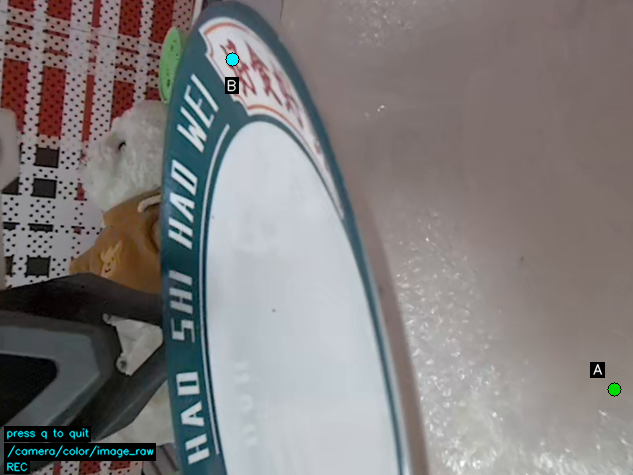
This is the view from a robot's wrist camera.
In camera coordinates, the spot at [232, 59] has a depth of 6.1 inches.
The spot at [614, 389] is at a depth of 8.5 inches.
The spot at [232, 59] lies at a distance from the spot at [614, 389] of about 6.9 inches.
